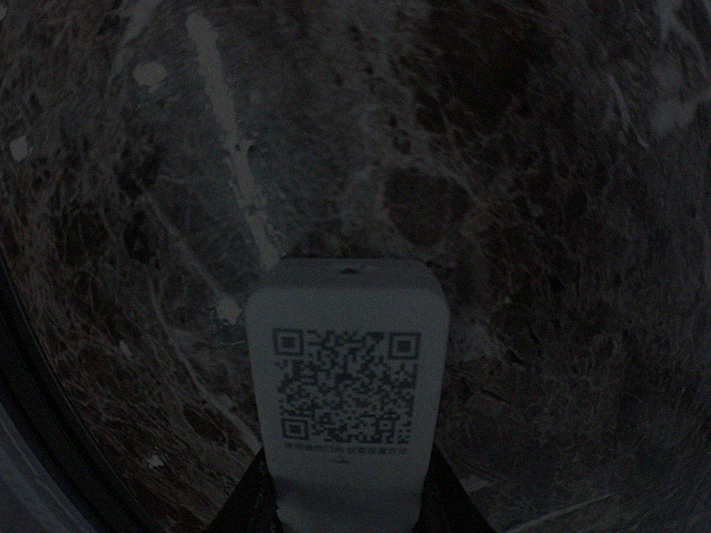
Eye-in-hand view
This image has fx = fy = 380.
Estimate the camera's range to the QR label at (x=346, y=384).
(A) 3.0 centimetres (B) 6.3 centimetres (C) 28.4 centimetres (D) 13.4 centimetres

B

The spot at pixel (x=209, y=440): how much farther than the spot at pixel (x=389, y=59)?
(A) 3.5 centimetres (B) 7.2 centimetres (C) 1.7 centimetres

A

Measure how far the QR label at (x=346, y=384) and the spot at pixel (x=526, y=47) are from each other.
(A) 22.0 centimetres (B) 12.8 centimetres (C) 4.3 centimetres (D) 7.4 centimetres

D

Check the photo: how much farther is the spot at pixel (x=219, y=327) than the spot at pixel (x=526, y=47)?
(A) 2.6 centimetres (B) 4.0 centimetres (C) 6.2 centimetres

A

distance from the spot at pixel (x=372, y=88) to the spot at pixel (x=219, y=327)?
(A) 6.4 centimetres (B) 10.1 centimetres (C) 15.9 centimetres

A

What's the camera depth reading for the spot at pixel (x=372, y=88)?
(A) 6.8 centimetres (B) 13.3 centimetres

A

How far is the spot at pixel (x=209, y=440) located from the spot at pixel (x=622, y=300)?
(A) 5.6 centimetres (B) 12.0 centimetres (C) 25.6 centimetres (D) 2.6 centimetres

B

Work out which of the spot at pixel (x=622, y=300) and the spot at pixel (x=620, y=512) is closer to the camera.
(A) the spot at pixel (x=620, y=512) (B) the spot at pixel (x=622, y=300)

B

